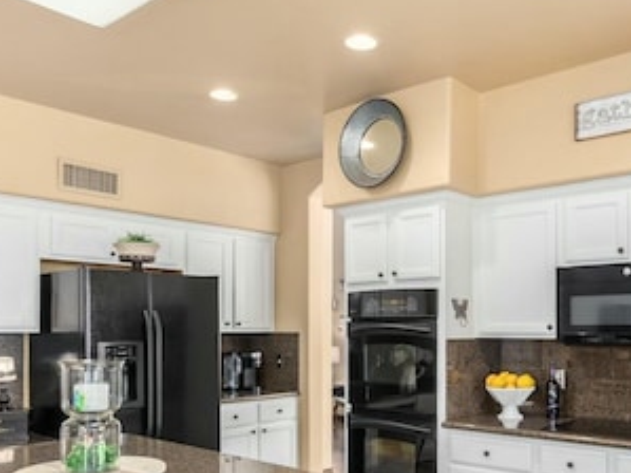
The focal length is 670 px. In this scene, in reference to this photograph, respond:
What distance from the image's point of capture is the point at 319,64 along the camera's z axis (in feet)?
11.6

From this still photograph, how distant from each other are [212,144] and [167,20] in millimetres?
2025

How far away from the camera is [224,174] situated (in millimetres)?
5275

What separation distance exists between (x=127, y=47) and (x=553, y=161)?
2.17m

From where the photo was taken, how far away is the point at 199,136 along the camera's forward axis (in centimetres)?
490

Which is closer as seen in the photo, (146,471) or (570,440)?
(146,471)

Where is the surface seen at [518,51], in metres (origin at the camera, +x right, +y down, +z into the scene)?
(0.99, -0.88, 3.27)

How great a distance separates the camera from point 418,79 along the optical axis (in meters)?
3.66

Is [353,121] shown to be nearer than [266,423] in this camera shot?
Yes

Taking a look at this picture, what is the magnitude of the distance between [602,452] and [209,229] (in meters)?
3.26

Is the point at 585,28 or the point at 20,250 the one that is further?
the point at 20,250

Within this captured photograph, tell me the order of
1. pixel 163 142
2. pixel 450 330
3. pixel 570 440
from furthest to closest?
1. pixel 163 142
2. pixel 450 330
3. pixel 570 440

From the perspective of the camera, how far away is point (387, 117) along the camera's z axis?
3.85m

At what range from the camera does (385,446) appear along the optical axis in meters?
3.73

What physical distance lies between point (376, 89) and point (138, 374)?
209cm

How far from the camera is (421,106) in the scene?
12.2ft

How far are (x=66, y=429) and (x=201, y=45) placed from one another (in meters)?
1.97

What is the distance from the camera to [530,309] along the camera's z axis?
11.4ft

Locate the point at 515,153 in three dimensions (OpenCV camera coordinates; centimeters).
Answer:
(110, -45, 362)

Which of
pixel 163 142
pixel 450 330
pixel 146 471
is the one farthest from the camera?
pixel 163 142

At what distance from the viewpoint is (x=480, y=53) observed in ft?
10.8

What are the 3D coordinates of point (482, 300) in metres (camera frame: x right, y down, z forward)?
(0.96, 0.37, 3.71)

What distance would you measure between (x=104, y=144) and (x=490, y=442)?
10.1 feet
